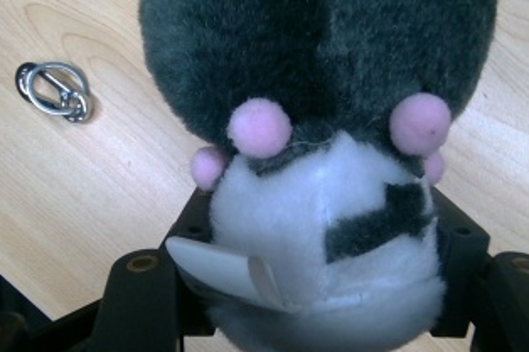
> If a detector's box slid from the silver metal clip onto the soft plush toy by mistake, did it slide right or left?
right
> If a grasp were aimed at the exact centre of this view, on which side of the gripper would the silver metal clip be, left or right?
left
> In pixel coordinates, is x of the soft plush toy minus x of the white tag at (235, 273) positive or negative?
positive
> If the silver metal clip and the soft plush toy were towed in a line straight toward the camera, would the soft plush toy be in front?
yes
